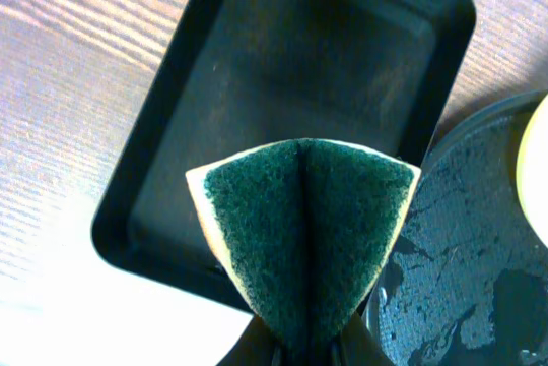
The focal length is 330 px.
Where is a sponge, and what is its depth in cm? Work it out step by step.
Location: (303, 199)
Edge pixels: (290, 140), (350, 315)
Size in the image = sqrt((350 - 290)^2 + (315 - 140)^2) = 185 px
Actual size: about 4.1 cm
Distance from the camera = focal length * actual size / size in the image = 330 * 4.1 / 185 = 7.3 cm
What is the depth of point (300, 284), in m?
0.070
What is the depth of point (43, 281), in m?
0.234
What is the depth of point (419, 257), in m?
0.276
